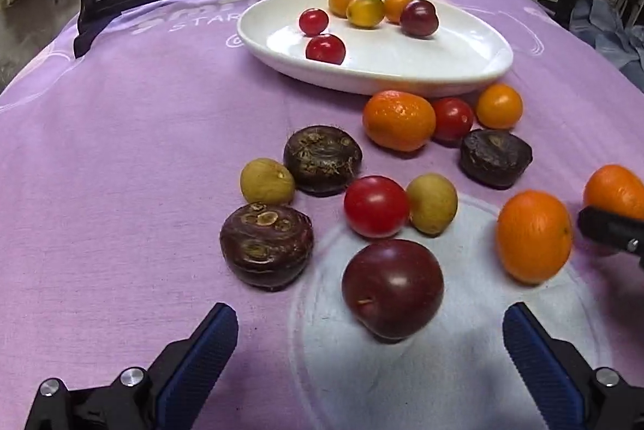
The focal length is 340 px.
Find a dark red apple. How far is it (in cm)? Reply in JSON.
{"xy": [394, 280], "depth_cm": 11.6}
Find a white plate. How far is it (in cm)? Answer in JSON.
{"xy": [466, 53], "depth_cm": 30.2}
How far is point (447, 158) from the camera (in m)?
0.208
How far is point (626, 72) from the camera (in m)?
0.744
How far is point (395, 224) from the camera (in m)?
0.154
